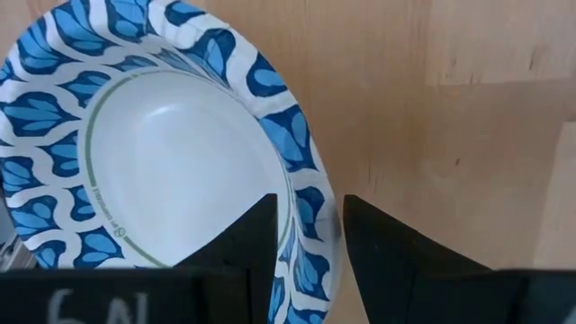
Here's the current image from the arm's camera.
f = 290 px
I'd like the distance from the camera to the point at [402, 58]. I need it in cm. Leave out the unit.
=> 11.5
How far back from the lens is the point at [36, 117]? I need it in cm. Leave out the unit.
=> 14.0
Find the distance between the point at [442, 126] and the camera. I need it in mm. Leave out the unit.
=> 118
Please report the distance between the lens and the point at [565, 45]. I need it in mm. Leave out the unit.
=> 98
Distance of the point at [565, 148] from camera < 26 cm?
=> yep
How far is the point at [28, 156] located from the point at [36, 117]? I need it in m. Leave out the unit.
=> 0.023
